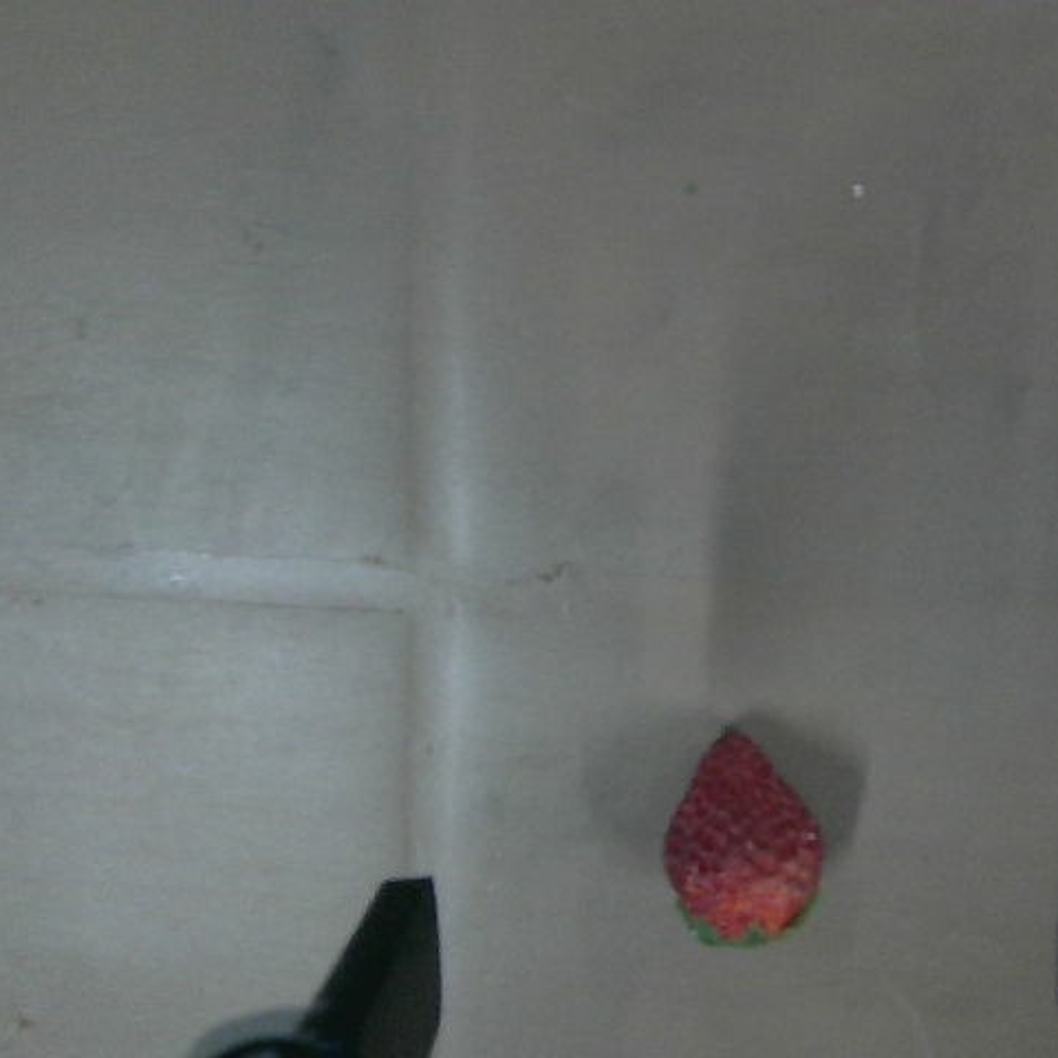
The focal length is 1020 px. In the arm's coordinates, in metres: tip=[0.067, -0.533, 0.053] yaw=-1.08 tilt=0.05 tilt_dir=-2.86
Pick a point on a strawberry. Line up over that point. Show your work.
Strawberry: pixel (743, 849)
Spot straight below the gripper: (734, 809)
Gap right in the image ≈ 0.001 m
Gap up in the image ≈ -0.006 m
Image right, in the arm's axes = (cos(yaw), sin(yaw)) = (cos(-1.08), sin(-1.08)) = (0.471, -0.882)
Image up, in the arm's axes = (-sin(yaw), cos(yaw)) = (0.882, 0.471)
Move = gap right × image right + gap up × image up = 0.001 × (0.471, -0.882) + (-0.006) × (0.882, 0.471) = (-0.005, -0.004) m
Goal = tip + move = (0.067, -0.533) + (-0.005, -0.004) = (0.062, -0.537) m
Length of the move = √((-0.005)² + (-0.004)²) = 0.006 m
Lined up already (within 0.02 m)? 0.006 < 0.02, so yes
